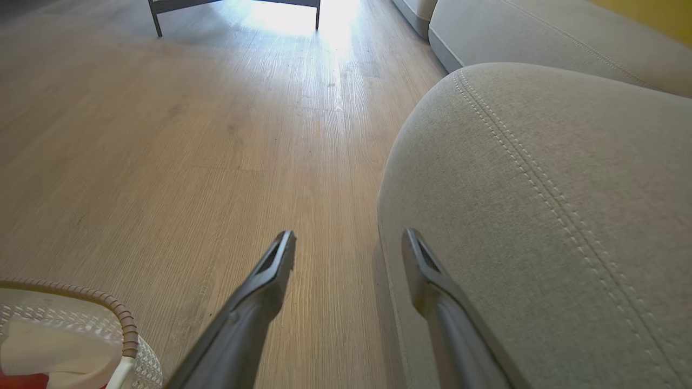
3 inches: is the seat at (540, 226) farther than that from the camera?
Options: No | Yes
Yes
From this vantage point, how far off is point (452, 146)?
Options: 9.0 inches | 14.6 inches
9.0 inches
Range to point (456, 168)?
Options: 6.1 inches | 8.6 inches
8.6 inches
